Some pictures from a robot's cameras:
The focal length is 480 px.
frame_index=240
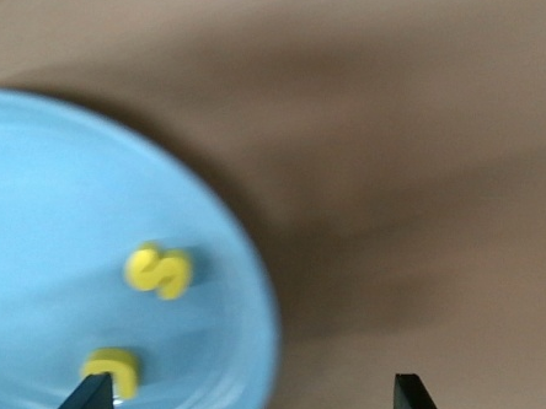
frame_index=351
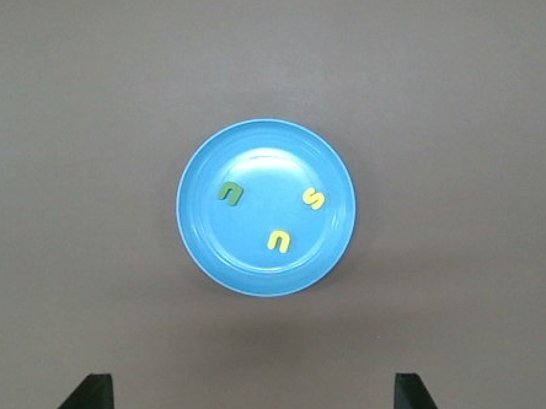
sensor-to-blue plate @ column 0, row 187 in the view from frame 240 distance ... 18.7 centimeters
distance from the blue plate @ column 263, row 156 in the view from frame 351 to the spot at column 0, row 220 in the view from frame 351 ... 32.0 centimeters
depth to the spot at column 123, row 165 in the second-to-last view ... 17.9 centimeters
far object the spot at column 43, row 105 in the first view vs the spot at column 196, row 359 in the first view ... the spot at column 196, row 359 in the first view
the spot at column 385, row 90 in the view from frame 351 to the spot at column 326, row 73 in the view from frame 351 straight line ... 7.0 centimeters
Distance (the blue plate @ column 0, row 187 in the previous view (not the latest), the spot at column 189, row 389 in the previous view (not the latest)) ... 11.9 centimeters
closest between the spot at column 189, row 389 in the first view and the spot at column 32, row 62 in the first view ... the spot at column 32, row 62 in the first view
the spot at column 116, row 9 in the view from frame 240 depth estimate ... 16.4 centimeters
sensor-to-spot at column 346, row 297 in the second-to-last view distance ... 20.8 centimeters
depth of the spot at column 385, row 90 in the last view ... 53.6 centimeters
